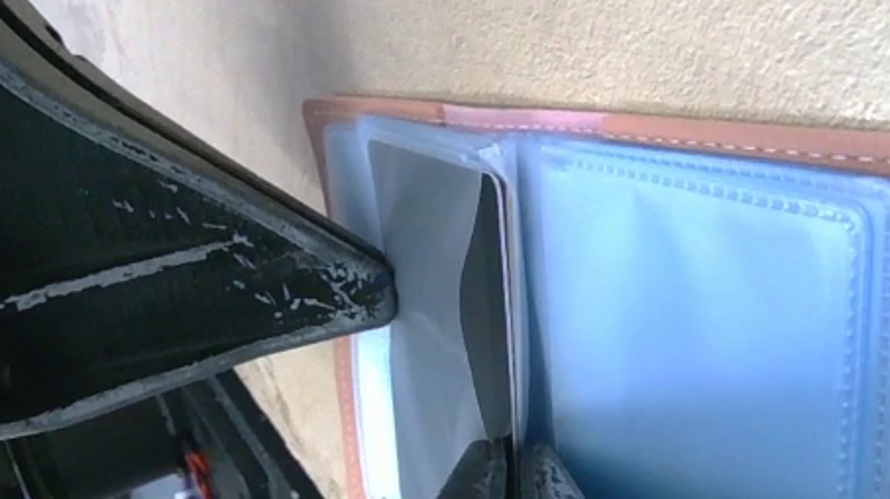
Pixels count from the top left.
Query: Checking: how far is the card holder @ column 718, row 268 from my camera right now? (Unit: centimetres) Answer in a sentence.
Result: Looking through the camera, the card holder @ column 718, row 268 is about 10.7 cm away.
Query: does the gripper need to shift right to line up with the card holder @ column 718, row 268
Result: Yes.
